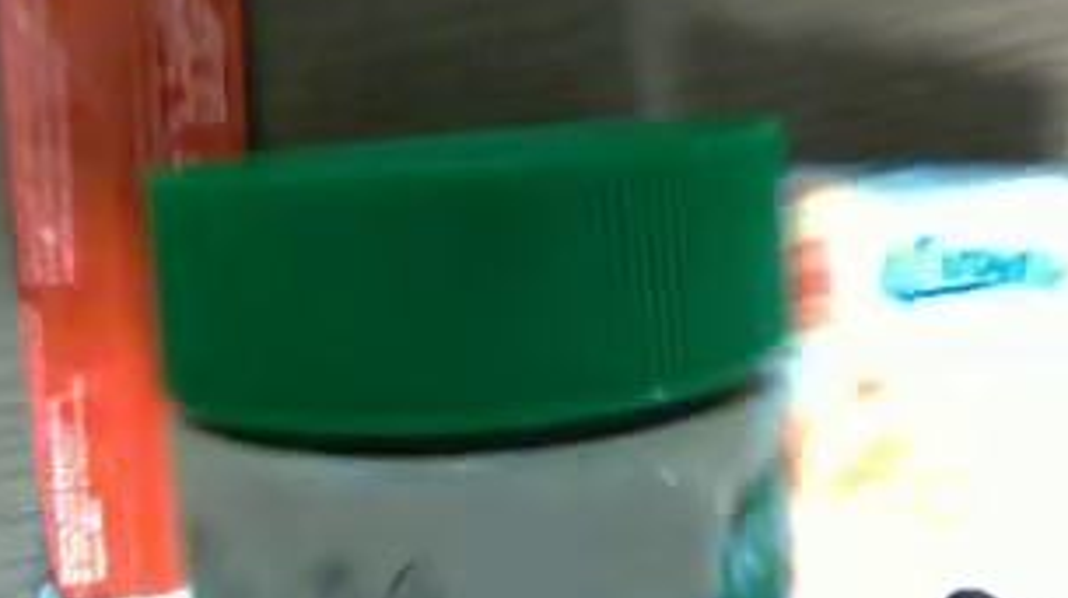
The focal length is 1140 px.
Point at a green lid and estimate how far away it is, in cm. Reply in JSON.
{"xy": [509, 281], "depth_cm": 9.2}
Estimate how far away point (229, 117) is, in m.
0.14
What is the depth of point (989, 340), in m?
0.13
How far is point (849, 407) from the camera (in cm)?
13.2
